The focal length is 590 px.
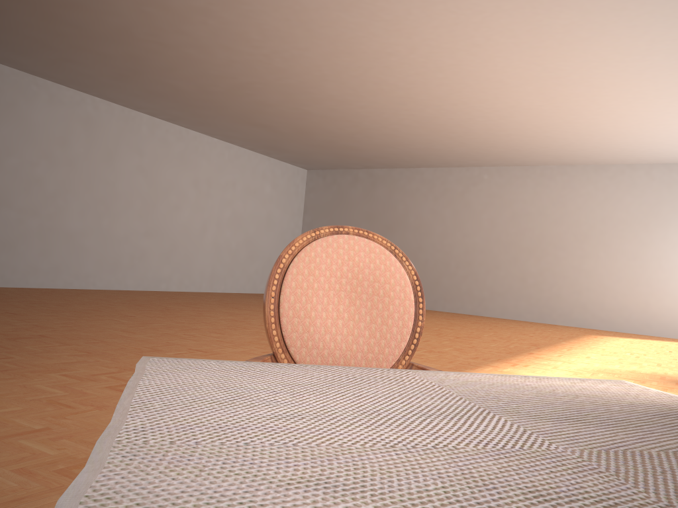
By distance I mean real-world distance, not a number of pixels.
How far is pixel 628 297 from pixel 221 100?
1021 cm

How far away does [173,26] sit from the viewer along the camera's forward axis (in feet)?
26.6

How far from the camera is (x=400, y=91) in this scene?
1006 cm

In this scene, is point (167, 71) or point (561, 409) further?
point (167, 71)

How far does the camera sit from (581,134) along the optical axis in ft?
38.6

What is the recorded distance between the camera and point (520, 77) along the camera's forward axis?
29.2 feet

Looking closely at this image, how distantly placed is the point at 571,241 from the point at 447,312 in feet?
11.9

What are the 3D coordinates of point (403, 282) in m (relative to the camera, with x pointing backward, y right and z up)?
(-1.39, 0.15, -0.05)

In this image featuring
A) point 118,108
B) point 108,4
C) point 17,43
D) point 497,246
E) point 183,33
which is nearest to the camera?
point 108,4

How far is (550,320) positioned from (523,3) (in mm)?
9749

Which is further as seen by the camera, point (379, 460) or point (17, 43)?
point (17, 43)

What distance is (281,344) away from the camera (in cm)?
131

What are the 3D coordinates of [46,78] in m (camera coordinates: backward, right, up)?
(-11.14, -5.56, 3.47)

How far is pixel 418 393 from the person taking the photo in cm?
71

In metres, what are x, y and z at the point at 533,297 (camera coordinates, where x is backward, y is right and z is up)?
(-14.91, 4.95, -0.92)

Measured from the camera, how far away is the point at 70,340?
5246mm

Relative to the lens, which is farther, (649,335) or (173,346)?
(649,335)

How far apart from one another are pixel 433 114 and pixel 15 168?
7879mm

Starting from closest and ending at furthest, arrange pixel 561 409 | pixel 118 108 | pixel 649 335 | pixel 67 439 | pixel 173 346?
pixel 561 409
pixel 67 439
pixel 173 346
pixel 118 108
pixel 649 335

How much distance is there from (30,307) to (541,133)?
972 cm

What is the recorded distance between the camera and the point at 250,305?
39.0 feet

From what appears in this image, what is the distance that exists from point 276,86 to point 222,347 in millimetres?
6190

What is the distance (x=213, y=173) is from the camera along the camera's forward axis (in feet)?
50.0
